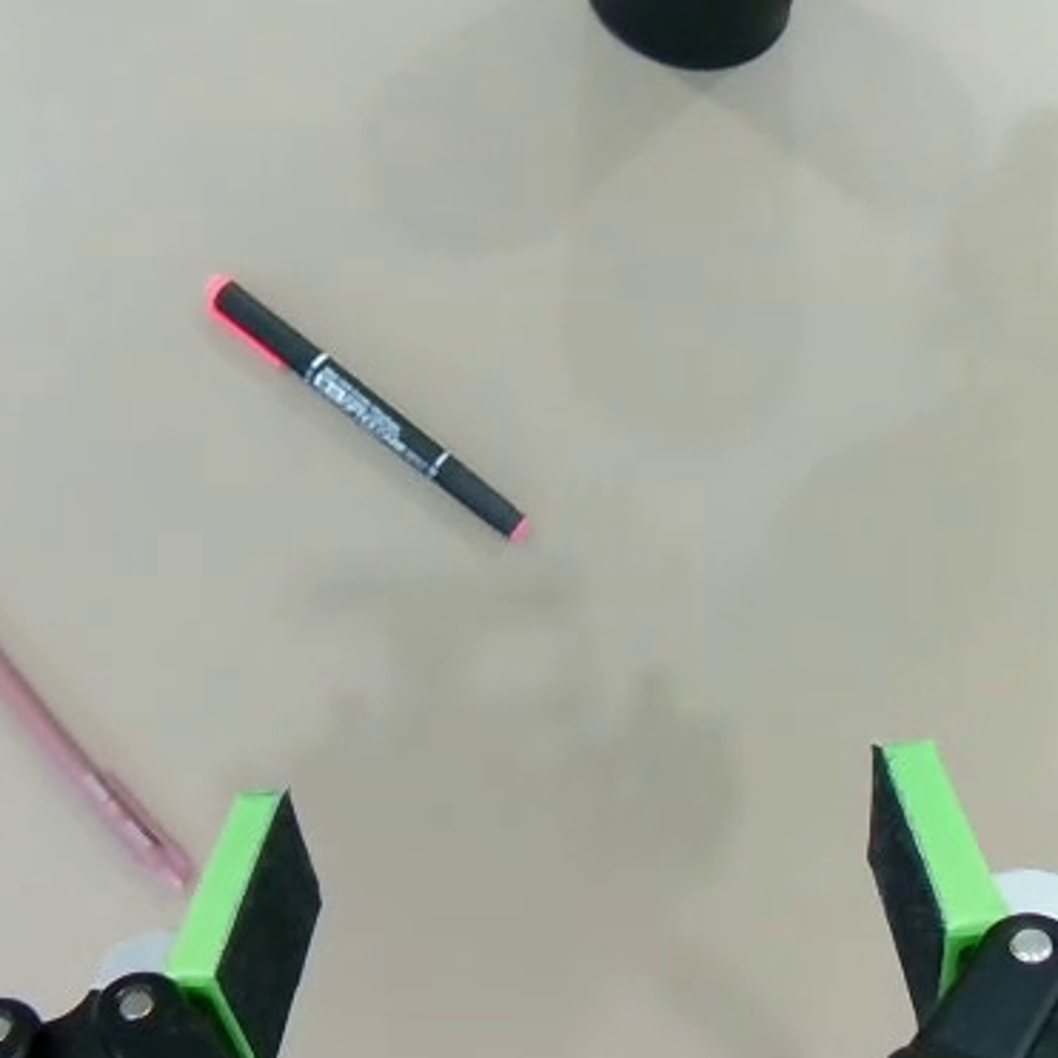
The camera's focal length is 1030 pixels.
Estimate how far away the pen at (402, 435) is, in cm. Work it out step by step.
Physical size ≈ 13.7 cm
Endpoints: (208, 287), (526, 529)
Apparent size = √((526 - 208)² + (529 - 287)²) = 400 px
Distance = focal length × physical size / apparent size = 1030 × 13.7 / 400 = 35.3 cm
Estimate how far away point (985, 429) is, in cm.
35.8
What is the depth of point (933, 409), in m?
0.357
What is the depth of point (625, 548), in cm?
34.0
